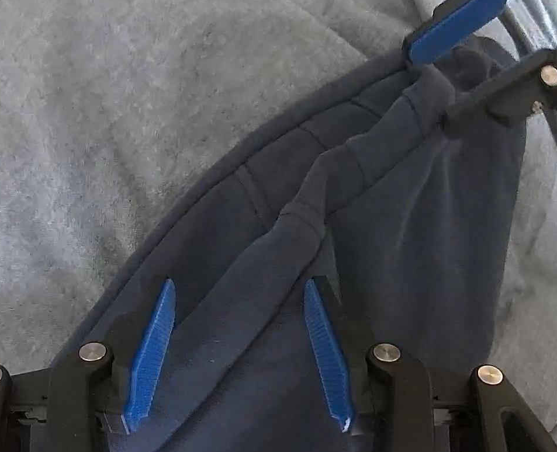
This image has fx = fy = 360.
Q1. What's the distance from my viewpoint to the pale blue-grey fleece blanket near (11, 90)? Reply in plain English.
A1. The camera is 11.8 cm from the pale blue-grey fleece blanket near (11, 90).

Q2. Work out how far point (94, 268) is from the camera's viewpoint. Reply in plain English.
A2. Estimated at 12.7 cm.

Q3. From point (365, 29), how far is point (94, 268)? Reply in plain English.
A3. Estimated: 19.6 cm.

